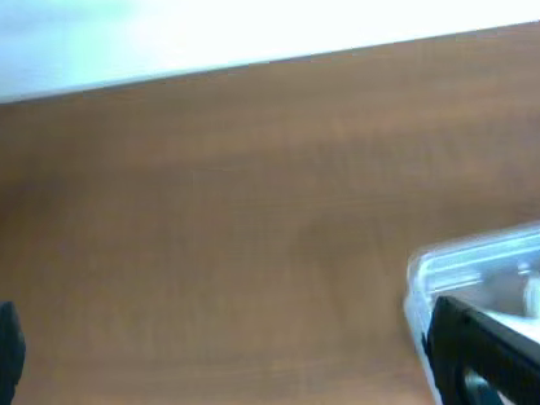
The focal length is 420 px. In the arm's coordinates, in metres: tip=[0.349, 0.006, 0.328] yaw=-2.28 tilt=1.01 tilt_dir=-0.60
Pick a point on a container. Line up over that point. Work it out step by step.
Container: pixel (479, 268)
Where the gripper would land: (292, 402)
Offset right in the picture ≈ 0.186 m
Offset up in the picture ≈ 0.111 m
Picture right, in the arm's axes = (cos(yaw), sin(yaw)) = (cos(-2.28), sin(-2.28)) = (-0.651, -0.759)
Picture up, in the arm's axes = (-sin(yaw), cos(yaw)) = (0.759, -0.651)
Move = offset right * picture right + offset up * picture up = 0.186 * (-0.651, -0.759) + 0.111 * (0.759, -0.651) = (-0.037, -0.213) m
New position = tip + move = (0.349, 0.006) + (-0.037, -0.213) = (0.312, -0.207) m
Distance to move = sqrt((-0.037)^2 + (-0.213)^2) = 0.216 m
Lined up before moving (within 0.02 m)? 0.216 >= 0.02, so no
